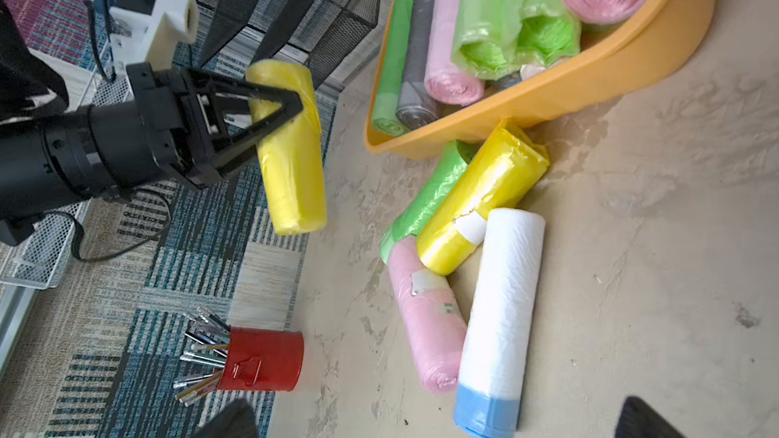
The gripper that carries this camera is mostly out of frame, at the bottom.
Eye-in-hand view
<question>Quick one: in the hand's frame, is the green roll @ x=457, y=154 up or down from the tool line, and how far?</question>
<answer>1.0 inches down.</answer>
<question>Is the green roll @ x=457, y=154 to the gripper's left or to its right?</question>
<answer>Right.</answer>
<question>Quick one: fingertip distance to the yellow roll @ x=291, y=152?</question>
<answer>10.0 inches.</answer>
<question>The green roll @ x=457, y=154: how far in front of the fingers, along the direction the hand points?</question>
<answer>10.5 inches.</answer>
